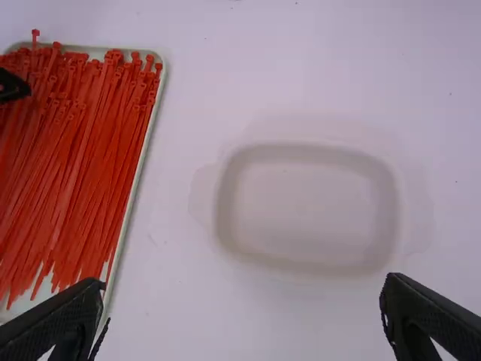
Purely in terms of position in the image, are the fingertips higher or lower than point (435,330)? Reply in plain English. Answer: In the image, the fingertips appear higher than point (435,330).
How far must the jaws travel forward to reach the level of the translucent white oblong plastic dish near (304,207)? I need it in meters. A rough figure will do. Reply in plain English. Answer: Roughly 0.22 metres ahead of the tips.
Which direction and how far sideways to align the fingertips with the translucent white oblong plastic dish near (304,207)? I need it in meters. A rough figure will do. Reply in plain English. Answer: Should be 0.07 metres right.
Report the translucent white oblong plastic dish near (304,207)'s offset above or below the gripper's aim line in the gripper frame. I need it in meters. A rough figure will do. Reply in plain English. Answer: It's 0.10 metres down.
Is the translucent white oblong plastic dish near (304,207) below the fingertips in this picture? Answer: No.
